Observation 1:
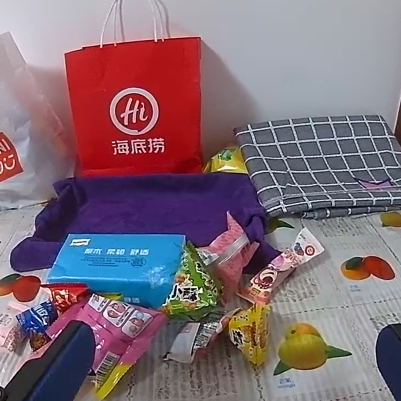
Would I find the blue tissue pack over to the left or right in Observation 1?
left
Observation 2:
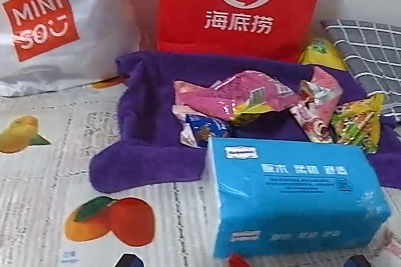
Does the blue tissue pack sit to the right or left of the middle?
right
